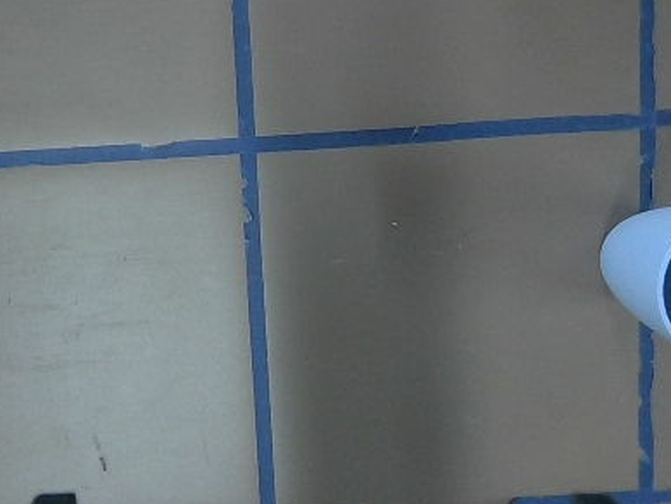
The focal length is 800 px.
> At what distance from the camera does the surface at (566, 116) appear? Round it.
19 inches.
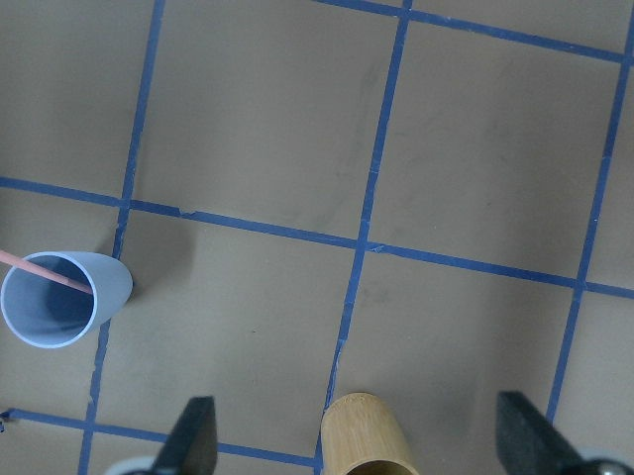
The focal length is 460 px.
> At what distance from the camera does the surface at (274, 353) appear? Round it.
19 inches.
